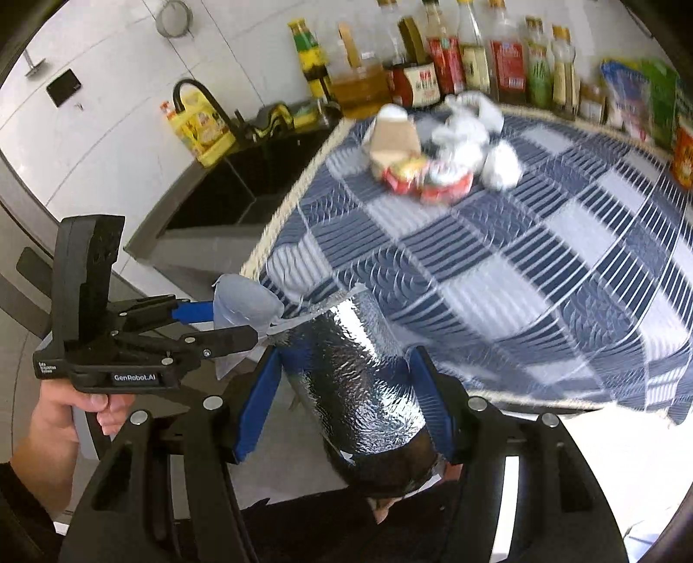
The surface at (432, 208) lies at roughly 28.0 cm from the camera.
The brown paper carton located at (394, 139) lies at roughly 27.4 cm from the camera.
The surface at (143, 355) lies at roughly 11.8 cm from the camera.
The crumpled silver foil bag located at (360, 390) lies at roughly 10.4 cm from the camera.
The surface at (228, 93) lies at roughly 60.3 cm from the camera.
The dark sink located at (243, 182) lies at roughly 74.9 cm from the camera.
